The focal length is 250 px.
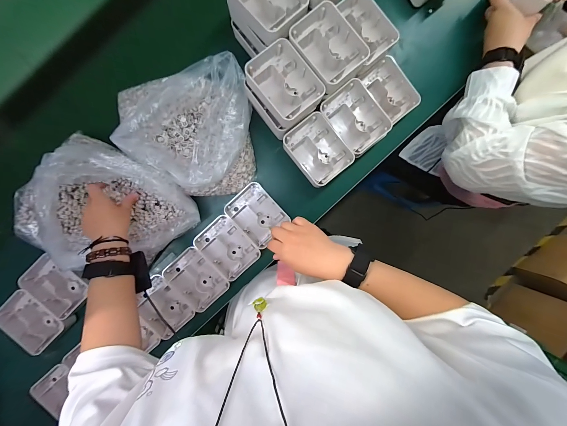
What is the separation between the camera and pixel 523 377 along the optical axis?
0.566ft

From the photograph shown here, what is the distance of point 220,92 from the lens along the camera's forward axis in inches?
19.04

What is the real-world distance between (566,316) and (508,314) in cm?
24.9

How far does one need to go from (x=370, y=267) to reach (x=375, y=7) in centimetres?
50.6

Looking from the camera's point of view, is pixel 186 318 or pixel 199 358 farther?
pixel 186 318

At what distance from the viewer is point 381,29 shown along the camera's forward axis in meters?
0.507

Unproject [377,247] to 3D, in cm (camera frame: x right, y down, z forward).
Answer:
(49.8, 18.4, 133.7)

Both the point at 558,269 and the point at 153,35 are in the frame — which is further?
the point at 558,269

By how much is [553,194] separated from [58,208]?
89.1 centimetres

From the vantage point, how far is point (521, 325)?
1248mm

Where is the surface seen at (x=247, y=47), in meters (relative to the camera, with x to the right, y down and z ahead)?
(-0.077, -0.352, 0.536)

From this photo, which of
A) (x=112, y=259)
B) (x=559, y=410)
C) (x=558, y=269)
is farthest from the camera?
(x=558, y=269)

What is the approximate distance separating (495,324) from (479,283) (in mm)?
1370

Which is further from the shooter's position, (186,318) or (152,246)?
(186,318)

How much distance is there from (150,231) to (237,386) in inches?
14.69

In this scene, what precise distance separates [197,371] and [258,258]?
0.314m

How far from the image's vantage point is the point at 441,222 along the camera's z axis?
1168 millimetres

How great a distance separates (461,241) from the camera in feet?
3.974

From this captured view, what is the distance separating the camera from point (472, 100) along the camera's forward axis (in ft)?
1.685

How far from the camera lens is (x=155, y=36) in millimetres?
613

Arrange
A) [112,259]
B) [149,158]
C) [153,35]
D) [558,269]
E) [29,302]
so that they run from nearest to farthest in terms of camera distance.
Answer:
1. [112,259]
2. [149,158]
3. [29,302]
4. [153,35]
5. [558,269]

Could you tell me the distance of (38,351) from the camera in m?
0.529

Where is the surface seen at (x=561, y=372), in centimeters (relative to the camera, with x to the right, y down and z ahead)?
(85.4, 48.9, 77.1)
